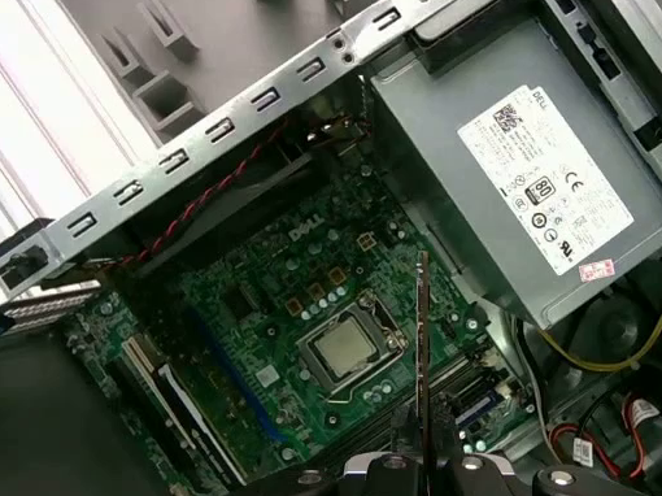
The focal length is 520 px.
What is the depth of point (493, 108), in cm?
22.5
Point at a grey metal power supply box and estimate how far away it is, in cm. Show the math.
Pixel: (519, 169)
Edges: (450, 69), (602, 287)
Span in the image = sqrt((602 - 450)^2 + (287 - 69)^2) = 266 px
True span ≈ 11.6 cm
Distance = focal length * true span / span in the image = 520 * 11.6 / 266 = 22.7 cm
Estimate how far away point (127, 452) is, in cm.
34.2
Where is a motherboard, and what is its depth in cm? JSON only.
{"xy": [260, 357], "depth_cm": 35.8}
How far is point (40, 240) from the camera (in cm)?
20.1
